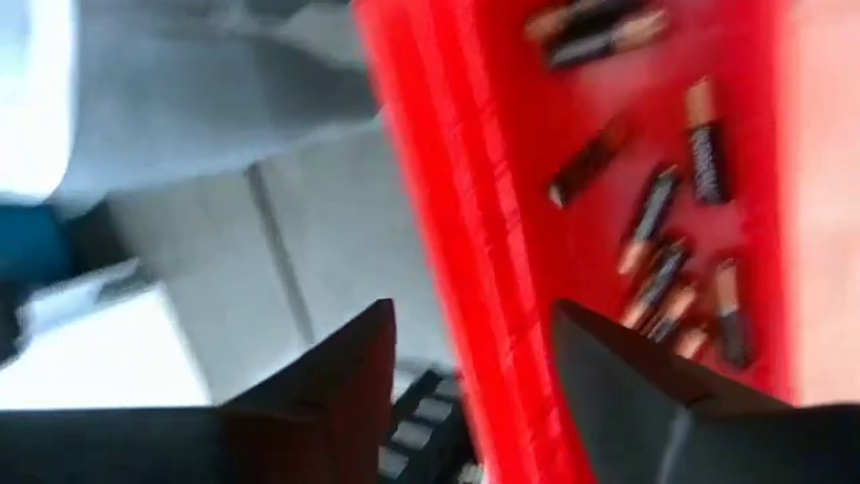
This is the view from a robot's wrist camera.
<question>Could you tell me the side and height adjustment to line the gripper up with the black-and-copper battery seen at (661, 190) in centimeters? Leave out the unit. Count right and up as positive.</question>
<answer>(8.7, 1.0)</answer>
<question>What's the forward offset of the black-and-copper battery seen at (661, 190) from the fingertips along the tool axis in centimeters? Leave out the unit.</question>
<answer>9.1</answer>
